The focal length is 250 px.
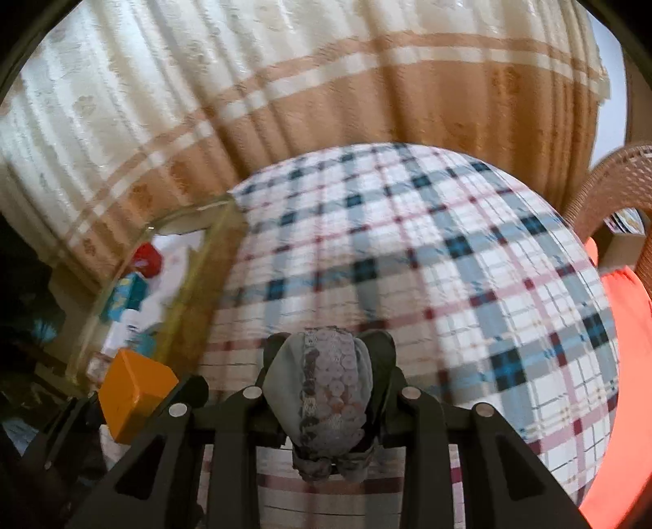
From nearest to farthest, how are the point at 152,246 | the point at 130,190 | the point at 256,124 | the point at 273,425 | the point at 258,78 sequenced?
the point at 273,425 < the point at 152,246 < the point at 258,78 < the point at 256,124 < the point at 130,190

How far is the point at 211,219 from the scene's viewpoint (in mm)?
324

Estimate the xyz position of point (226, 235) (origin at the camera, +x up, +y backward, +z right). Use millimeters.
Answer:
(50, -263, -116)

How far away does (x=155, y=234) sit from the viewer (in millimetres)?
344

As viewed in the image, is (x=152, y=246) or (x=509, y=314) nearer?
(x=509, y=314)

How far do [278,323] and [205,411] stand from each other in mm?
131

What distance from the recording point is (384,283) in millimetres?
193

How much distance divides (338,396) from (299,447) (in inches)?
0.87

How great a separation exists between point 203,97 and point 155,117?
0.141m

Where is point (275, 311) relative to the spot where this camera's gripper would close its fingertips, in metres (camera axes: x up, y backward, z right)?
(0.009, -0.081, -0.047)

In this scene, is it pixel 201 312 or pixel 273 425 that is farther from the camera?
pixel 201 312

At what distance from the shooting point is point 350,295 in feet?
0.643

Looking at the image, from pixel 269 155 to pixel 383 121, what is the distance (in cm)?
22.9

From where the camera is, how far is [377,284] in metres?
0.195

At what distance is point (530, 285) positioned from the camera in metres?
0.138

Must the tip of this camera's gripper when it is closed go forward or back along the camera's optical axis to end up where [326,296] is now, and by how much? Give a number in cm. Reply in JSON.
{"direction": "forward", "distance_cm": 7.4}

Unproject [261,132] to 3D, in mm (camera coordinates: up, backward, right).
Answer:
(279, -400, -127)

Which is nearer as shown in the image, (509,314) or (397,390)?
(397,390)

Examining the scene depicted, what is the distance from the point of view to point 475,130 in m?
0.414

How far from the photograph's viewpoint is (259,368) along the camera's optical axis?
180 mm

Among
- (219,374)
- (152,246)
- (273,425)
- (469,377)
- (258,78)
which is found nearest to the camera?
(273,425)

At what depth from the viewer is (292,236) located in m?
0.270

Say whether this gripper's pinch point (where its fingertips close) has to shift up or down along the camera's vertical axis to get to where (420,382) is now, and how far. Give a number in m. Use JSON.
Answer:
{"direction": "down", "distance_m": 0.025}

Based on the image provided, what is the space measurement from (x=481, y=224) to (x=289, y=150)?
373 mm

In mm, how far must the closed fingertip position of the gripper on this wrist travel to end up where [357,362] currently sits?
54

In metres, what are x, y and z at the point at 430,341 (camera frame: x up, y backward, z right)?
(-0.040, -0.150, 0.066)

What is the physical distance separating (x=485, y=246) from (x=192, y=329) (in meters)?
0.262
